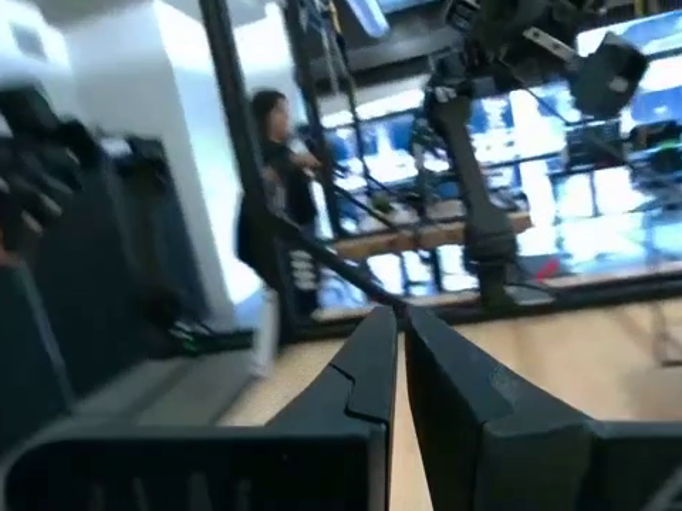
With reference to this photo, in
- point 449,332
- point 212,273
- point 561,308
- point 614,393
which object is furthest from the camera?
point 212,273

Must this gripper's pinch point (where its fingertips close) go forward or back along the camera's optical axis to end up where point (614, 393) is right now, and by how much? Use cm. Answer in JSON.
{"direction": "forward", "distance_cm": 34.9}

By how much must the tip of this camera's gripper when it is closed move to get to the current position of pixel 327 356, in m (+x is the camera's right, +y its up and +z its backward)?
(-0.038, -0.154, -0.673)

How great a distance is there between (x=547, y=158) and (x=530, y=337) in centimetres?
318.4

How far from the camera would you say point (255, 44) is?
3098mm

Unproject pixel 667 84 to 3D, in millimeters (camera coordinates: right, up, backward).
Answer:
(2575, 1351, -3446)

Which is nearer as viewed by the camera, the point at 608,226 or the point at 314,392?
the point at 314,392

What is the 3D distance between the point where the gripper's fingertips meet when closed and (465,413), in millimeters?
47

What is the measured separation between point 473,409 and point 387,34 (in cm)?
372.7

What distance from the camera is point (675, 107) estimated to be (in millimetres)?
3463

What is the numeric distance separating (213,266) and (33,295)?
1.439 m

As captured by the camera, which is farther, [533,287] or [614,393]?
[533,287]

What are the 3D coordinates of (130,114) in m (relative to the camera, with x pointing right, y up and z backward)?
(-1.614, 1.086, -3.591)

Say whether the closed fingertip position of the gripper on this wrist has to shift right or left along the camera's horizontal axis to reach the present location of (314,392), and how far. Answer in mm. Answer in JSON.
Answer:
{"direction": "left", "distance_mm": 20}

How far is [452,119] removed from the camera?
74.1 cm

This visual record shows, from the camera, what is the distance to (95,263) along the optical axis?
10.051 ft

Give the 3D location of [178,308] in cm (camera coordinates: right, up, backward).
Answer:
(-32.4, -10.7, -93.5)

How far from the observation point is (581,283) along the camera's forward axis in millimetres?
785

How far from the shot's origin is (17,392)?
2.494 m

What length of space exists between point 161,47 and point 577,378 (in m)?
3.783

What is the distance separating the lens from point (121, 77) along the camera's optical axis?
351.6 cm

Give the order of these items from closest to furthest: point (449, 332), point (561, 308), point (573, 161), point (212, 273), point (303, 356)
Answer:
point (449, 332) < point (561, 308) < point (303, 356) < point (573, 161) < point (212, 273)

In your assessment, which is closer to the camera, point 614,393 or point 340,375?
point 340,375

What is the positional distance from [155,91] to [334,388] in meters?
3.975

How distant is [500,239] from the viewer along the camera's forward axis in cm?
70.6

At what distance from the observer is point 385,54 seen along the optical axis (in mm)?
3398

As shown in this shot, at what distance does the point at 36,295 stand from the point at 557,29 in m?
2.987
